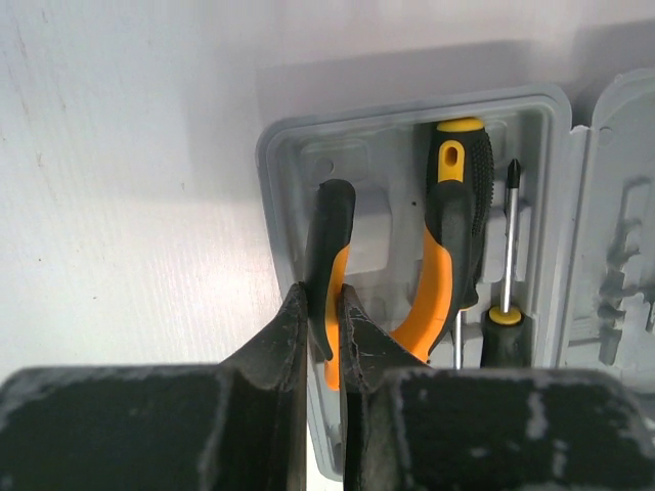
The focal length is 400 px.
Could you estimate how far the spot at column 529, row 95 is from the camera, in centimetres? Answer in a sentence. The distance between the lens and the spot at column 529, row 95 is 14.5 centimetres.
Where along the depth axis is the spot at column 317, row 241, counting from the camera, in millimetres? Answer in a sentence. Looking through the camera, the spot at column 317, row 241 is about 135 millimetres away.
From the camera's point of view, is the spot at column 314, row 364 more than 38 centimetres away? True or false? false
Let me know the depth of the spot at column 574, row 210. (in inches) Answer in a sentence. The estimated depth of the spot at column 574, row 210 from the camera is 6.6 inches.
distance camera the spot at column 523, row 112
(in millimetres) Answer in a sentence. The camera is separated from the spot at column 523, row 112 by 154 millimetres.
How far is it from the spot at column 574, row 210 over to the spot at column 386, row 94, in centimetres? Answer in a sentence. Between the spot at column 574, row 210 and the spot at column 386, row 94, the distance is 9.4 centimetres.
